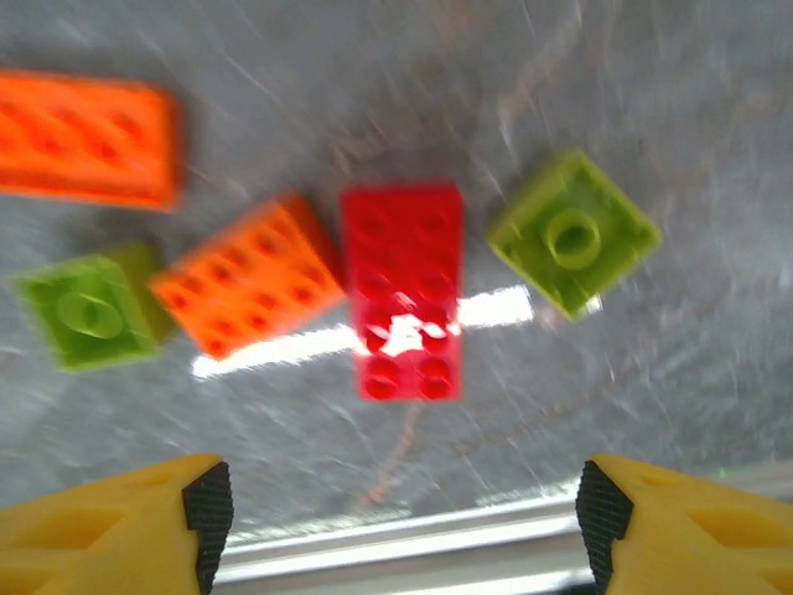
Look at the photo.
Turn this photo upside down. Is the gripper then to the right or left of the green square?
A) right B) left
A) right
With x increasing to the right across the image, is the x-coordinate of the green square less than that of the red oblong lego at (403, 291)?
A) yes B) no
B) no
